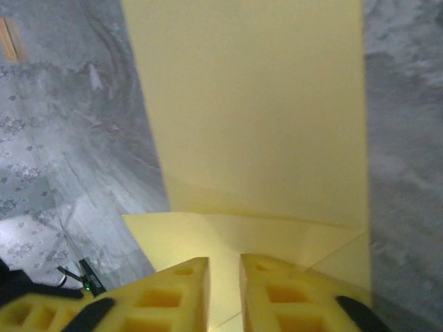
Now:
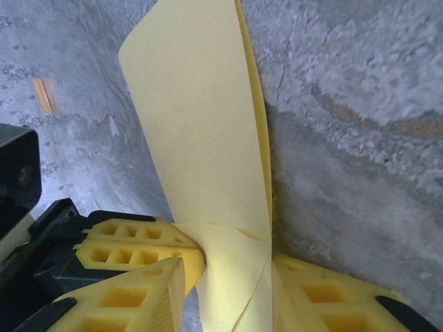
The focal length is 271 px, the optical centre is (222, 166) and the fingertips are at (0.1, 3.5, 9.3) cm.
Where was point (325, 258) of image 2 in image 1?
[395, 260]
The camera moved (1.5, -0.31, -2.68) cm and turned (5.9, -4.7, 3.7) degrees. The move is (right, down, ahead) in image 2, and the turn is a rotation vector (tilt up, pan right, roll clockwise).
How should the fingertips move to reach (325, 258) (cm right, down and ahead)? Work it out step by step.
In image 1: (395, 260)
Lens distortion: small
With the camera's turn undone = (395, 260) rotated by (-5.9, 4.7, -3.7) degrees = (444, 286)
Disparity in x = 444 - 325 = 119 px
Pixels from centre = 444 - 222 = 222 px
Depth = (focal length * move right - pixels from centre * move ahead) / disparity = (271 * 1.5 - 222 * (-2.68)) / 119 = (406.5 - (-594.96)) / 119 = 1001.46 / 119 = 8.4 cm
Right of the camera = (x - centre x) * depth / focal length = (325 - 222) * 8.4 / 271 = 3.2 cm
Down from the camera = (y - centre y) * depth / focal length = (258 - 166) * 8.4 / 271 = 2.9 cm
Offset = (right, down, depth) - fingertips = (3.2, 2.9, 8.4) - (0.1, 3.5, 9.3) = (3.1, -0.6, -0.9) cm
Is that point where the fingertips would close? maybe
